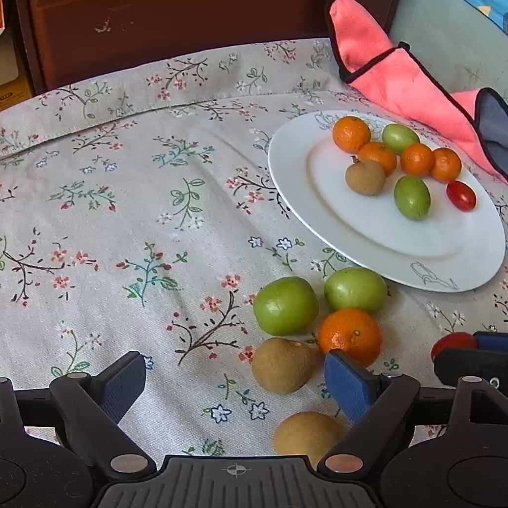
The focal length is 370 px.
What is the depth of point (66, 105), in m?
0.276
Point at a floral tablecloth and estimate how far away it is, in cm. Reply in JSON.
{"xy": [90, 224], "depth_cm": 22.9}
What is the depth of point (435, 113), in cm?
33.9
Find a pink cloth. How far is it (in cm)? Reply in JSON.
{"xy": [400, 71], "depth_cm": 35.7}
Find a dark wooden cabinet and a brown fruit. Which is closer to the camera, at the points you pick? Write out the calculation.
Dark wooden cabinet: pixel (198, 13), depth ≈ 29.4 cm
Brown fruit: pixel (283, 365), depth ≈ 15.8 cm
Depths: 15.8 < 29.4
Closer: brown fruit
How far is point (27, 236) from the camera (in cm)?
21.8
